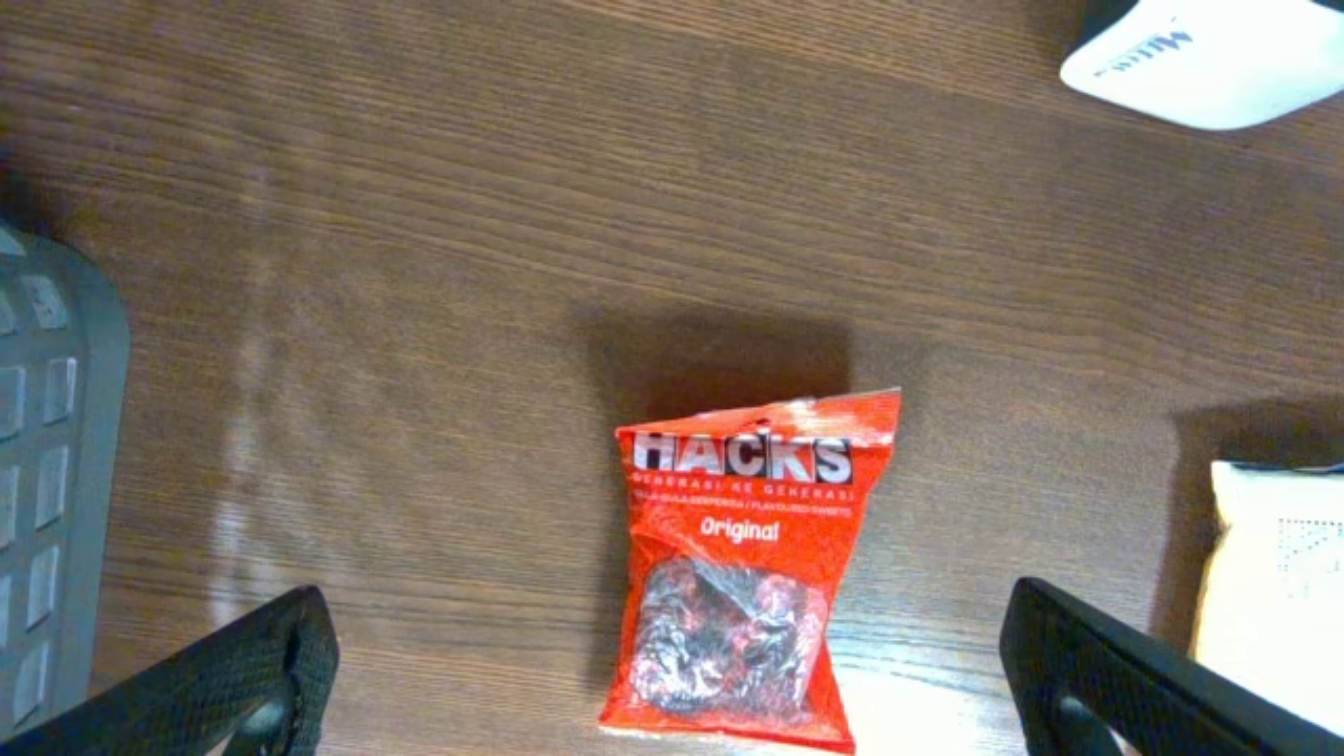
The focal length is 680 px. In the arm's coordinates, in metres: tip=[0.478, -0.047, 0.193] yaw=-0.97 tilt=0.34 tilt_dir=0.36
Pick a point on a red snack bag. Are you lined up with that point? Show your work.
Red snack bag: pixel (752, 479)
Spot straight below the gripper: (633, 399)
Offset right in the image ~ 0.047 m
Offset up in the image ~ -0.029 m
Image right, in the arm's axes = (cos(yaw), sin(yaw)) = (cos(-0.97), sin(-0.97)) = (0.565, -0.825)
Image up, in the arm's axes = (-sin(yaw), cos(yaw)) = (0.825, 0.565)
Move = offset right * image right + offset up * image up = 0.047 * (0.565, -0.825) + (-0.029) * (0.825, 0.565) = (0.003, -0.055) m
New position = tip + move = (0.478, -0.047) + (0.003, -0.055) = (0.481, -0.102) m
Distance to move = sqrt(0.003**2 + (-0.055)**2) = 0.055 m
Lined up (within 0.02 m)? 0.055 >= 0.02, so no
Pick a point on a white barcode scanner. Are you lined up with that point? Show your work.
White barcode scanner: pixel (1214, 64)
Spot straight below the gripper: (633, 399)
Offset right in the image ~ 0.212 m
Offset up in the image ~ 0.131 m
Image right, in the arm's axes = (cos(yaw), sin(yaw)) = (cos(-0.97), sin(-0.97)) = (0.565, -0.825)
Image up, in the arm's axes = (-sin(yaw), cos(yaw)) = (0.825, 0.565)
Move = offset right * image right + offset up * image up = 0.212 * (0.565, -0.825) + 0.131 * (0.825, 0.565) = (0.228, -0.101) m
New position = tip + move = (0.478, -0.047) + (0.228, -0.101) = (0.706, -0.148) m
Distance to move = sqrt(0.228**2 + (-0.101)**2) = 0.249 m
Lined up (within 0.02 m)? 0.249 >= 0.02, so no
